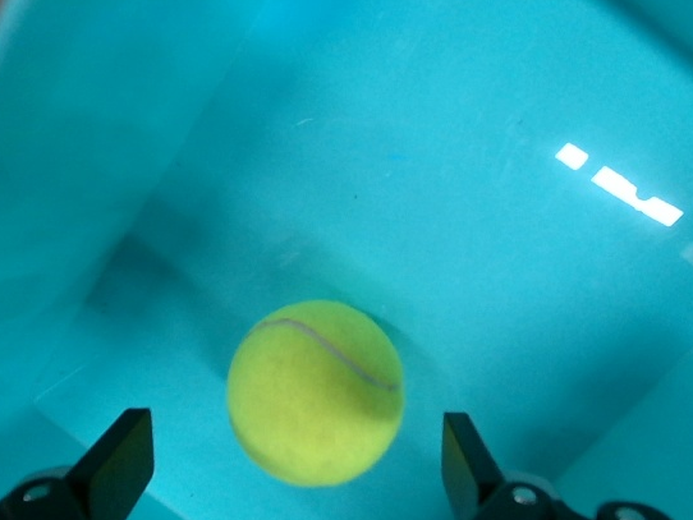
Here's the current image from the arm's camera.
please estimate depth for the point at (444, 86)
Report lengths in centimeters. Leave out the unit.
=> 18.2
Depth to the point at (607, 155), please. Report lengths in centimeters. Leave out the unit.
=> 18.3
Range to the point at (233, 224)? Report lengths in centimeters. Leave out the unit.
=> 20.4
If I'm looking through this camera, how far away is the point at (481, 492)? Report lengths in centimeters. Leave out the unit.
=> 11.5
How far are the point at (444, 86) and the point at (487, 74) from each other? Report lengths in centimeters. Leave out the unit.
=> 1.6
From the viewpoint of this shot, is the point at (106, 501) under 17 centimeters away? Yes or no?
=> yes
